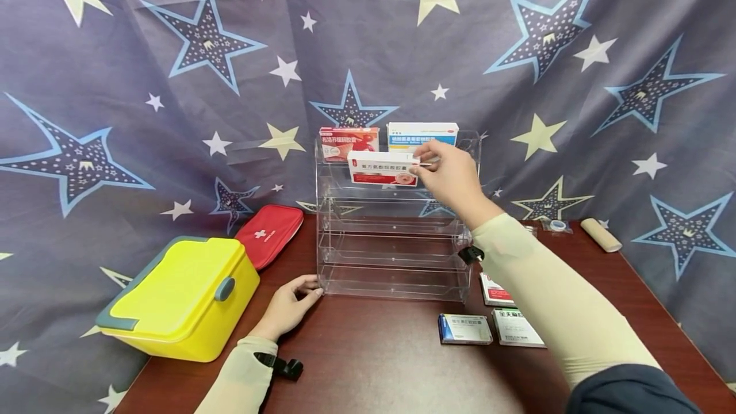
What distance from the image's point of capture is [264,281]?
0.668 meters

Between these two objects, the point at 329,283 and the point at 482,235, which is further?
the point at 329,283

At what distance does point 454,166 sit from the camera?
1.389 feet

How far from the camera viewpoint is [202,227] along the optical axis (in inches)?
29.04

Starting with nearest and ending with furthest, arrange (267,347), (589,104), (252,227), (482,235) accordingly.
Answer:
(482,235), (267,347), (589,104), (252,227)

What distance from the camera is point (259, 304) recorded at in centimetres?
60.6

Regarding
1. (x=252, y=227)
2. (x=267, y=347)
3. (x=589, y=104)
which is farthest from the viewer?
(x=252, y=227)

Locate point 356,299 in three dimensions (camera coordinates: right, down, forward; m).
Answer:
(-0.040, 0.225, 0.608)

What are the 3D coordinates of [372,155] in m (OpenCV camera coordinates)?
(-0.005, -0.103, 0.503)

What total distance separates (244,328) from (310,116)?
0.531 meters

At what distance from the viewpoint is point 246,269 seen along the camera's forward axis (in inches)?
22.79

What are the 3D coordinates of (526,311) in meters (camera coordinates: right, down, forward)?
(0.199, 0.153, 0.366)

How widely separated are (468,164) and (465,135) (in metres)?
0.187

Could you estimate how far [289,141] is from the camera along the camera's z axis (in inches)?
27.63

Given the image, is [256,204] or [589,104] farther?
[256,204]

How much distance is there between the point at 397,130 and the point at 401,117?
0.354 feet

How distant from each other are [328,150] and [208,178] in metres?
0.329

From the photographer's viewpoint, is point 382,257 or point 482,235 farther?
point 382,257

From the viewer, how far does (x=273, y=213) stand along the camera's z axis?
801 mm

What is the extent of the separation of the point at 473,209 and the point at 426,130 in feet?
0.610

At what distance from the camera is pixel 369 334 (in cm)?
54.8

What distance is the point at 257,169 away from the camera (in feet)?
2.464

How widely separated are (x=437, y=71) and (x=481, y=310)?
540mm
